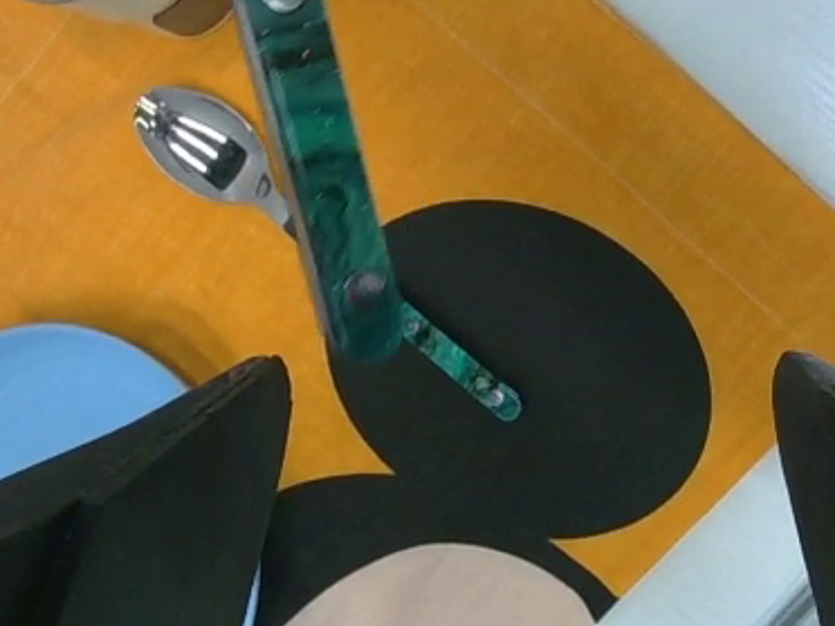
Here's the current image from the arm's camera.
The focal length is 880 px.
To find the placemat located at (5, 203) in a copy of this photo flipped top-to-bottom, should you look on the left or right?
left
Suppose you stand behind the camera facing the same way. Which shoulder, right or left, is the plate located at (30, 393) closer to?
left
